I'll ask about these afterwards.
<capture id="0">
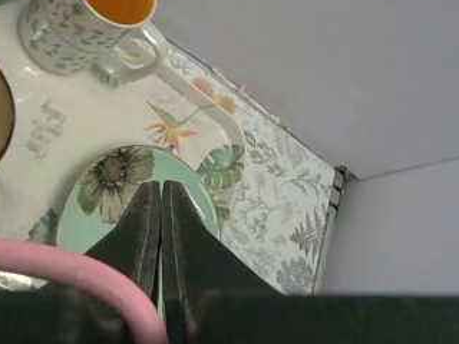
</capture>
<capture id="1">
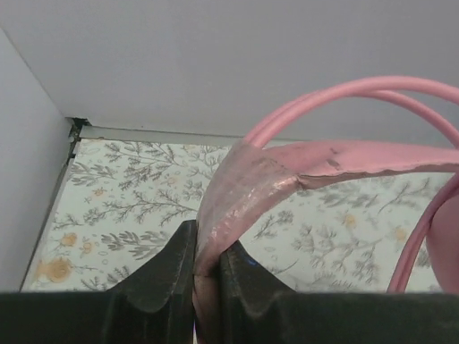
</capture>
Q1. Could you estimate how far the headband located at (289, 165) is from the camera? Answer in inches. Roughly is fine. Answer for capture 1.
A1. 5 inches

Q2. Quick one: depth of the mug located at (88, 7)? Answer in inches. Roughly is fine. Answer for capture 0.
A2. 18 inches

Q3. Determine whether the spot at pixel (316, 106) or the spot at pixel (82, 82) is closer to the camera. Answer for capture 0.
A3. the spot at pixel (82, 82)

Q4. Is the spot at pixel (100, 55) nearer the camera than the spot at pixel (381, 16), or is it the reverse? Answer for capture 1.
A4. the spot at pixel (381, 16)

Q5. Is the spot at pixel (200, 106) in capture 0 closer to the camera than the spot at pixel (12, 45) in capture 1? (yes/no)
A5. no

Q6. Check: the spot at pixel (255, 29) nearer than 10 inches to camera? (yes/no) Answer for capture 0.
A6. no

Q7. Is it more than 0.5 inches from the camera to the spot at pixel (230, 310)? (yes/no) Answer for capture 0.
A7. yes

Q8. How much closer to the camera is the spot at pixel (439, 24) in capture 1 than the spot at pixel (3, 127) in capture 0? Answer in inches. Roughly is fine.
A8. 4 inches

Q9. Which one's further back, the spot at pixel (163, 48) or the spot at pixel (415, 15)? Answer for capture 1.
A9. the spot at pixel (163, 48)

